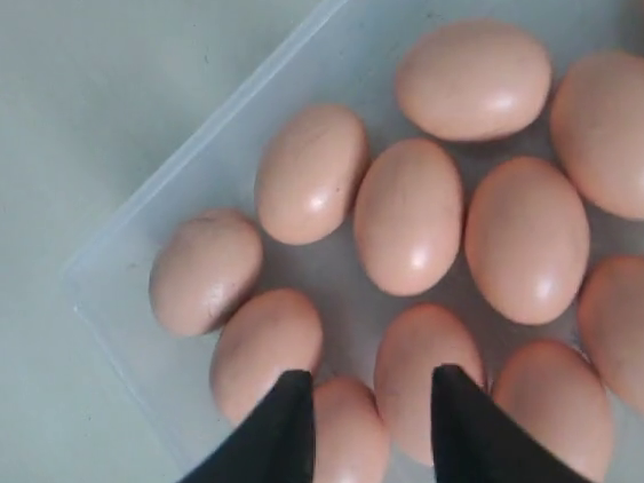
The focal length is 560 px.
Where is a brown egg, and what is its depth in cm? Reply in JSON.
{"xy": [527, 234], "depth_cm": 18.6}
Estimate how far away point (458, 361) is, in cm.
20.0
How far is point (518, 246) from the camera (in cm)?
18.7
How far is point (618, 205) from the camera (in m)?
0.187
